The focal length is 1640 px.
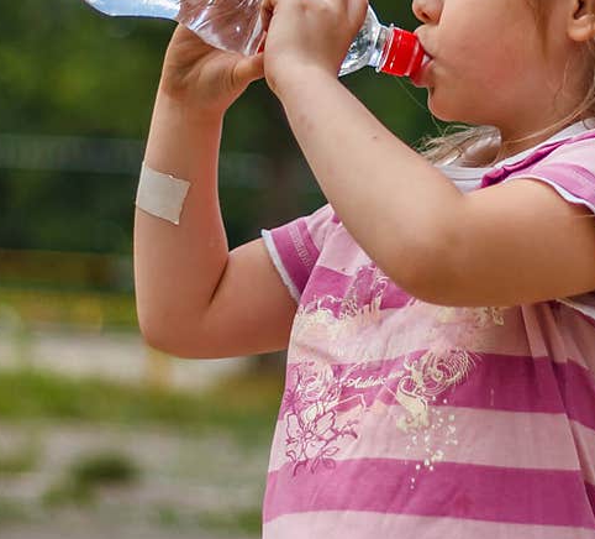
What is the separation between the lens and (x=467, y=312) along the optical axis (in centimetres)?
172

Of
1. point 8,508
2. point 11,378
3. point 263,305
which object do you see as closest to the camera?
point 263,305

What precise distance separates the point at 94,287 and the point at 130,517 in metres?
11.2

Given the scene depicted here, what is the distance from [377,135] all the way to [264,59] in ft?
0.65

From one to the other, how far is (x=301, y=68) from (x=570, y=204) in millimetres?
316

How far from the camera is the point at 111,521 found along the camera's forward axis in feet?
23.5

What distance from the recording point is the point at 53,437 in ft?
32.0

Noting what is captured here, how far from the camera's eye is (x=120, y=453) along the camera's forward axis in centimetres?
872

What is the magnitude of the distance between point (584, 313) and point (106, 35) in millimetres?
11268

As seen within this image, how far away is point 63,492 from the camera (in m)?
7.60

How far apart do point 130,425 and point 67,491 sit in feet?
9.33

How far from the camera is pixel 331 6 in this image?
1.76 metres

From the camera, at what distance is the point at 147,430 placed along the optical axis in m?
10.4

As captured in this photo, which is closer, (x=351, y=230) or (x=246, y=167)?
(x=351, y=230)

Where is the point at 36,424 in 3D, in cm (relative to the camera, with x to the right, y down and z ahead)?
(-158, 93, 1007)

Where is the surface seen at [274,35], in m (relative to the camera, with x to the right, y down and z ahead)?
(-0.02, -0.25, 1.74)

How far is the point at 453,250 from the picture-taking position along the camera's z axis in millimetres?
1561

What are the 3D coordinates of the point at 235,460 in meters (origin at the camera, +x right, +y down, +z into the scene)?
(-0.35, 1.07, 9.27)

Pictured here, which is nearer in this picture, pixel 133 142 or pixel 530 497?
pixel 530 497

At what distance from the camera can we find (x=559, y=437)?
170 cm

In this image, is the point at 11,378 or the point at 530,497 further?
the point at 11,378

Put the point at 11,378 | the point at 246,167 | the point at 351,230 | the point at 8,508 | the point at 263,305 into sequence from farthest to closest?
the point at 246,167 > the point at 11,378 > the point at 8,508 > the point at 263,305 > the point at 351,230

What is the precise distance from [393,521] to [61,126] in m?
20.6
